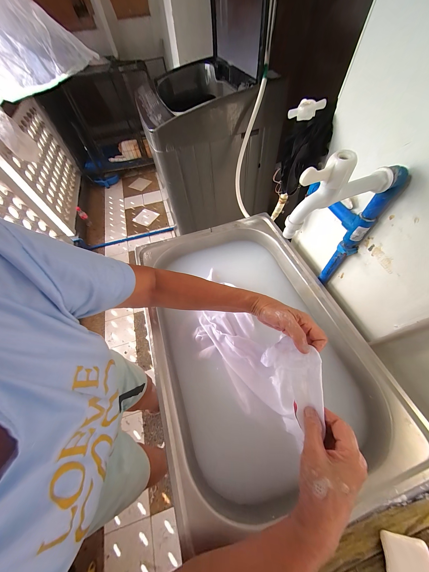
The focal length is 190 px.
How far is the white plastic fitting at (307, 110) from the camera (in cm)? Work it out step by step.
Edge pixels: (297, 121), (325, 98)
True span: about 7.0 cm
Span in pixels = sqrt((325 - 297)^2 + (121 - 98)^2) = 36 px
Distance = focal length * true span / span in pixels = 190 * 7.0 / 36 = 36.9 cm
